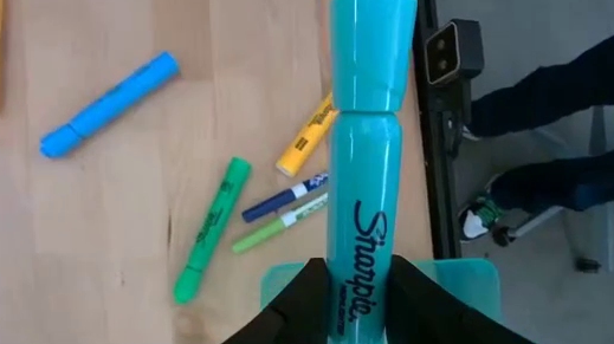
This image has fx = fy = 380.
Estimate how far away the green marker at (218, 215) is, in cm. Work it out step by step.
Real size ≈ 12.2 cm
Endpoints: (179, 303), (243, 161)
Size in pixels = √((243 - 179)² + (303 - 161)²) = 156 px
Distance from the camera = focal length × real size / size in pixels = 380 × 12.2 / 156 = 29.7 cm
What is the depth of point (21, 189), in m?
0.283
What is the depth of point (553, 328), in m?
1.342
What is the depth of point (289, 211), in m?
0.328
